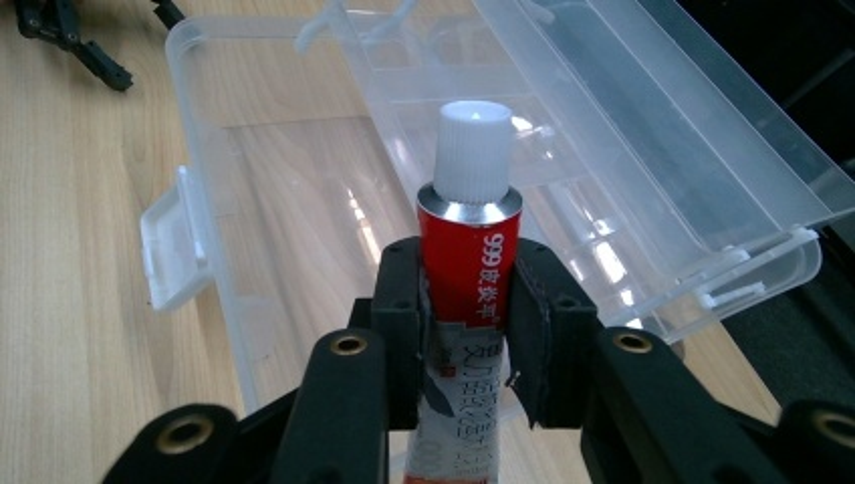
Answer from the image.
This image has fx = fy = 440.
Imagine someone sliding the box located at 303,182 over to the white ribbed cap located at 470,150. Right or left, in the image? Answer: right
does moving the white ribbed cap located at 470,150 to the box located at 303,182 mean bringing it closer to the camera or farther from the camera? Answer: farther
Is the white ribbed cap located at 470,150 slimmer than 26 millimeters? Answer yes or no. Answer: Yes
